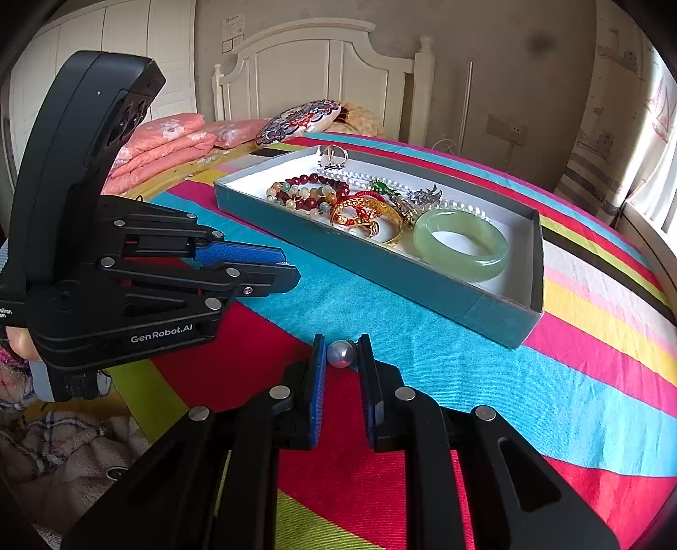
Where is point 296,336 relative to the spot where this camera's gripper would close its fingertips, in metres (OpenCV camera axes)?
(-0.024, -0.007, 0.006)

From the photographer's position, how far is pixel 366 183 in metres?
0.284

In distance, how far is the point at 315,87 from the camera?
41.48 inches

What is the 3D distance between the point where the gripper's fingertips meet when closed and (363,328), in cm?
1.9

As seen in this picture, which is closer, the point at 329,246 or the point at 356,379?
the point at 356,379

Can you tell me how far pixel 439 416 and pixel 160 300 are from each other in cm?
10.4

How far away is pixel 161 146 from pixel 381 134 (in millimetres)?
1001

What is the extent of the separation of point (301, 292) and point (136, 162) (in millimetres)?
1188

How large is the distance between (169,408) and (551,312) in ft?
0.818

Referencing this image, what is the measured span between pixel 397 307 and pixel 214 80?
2069 millimetres

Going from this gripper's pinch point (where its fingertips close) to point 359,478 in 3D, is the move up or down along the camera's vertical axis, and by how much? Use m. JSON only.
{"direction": "down", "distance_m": 0.042}

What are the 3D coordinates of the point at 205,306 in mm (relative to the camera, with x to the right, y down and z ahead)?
(-53, 10, 93)

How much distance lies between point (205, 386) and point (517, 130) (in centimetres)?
118.3

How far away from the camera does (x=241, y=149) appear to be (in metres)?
1.048

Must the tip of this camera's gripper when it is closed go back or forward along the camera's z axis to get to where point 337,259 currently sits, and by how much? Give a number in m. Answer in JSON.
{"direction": "forward", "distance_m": 0.043}

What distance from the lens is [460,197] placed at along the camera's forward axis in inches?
9.69

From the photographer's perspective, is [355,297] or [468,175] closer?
[355,297]

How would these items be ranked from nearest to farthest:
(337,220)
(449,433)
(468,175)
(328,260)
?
(449,433) < (328,260) < (337,220) < (468,175)

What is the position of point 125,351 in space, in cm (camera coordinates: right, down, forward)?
(-7.6, 2.5, 6.7)

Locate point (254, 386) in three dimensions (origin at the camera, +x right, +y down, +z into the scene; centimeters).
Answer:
(-4.1, 5.0, 11.2)

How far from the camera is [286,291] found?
0.155m

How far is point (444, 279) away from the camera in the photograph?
128mm

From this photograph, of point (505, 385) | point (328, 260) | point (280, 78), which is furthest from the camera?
point (280, 78)

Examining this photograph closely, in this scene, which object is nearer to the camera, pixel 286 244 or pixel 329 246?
pixel 329 246

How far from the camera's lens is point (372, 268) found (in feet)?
0.515

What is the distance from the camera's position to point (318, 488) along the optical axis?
0.079 meters

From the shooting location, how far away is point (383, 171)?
11.25 inches
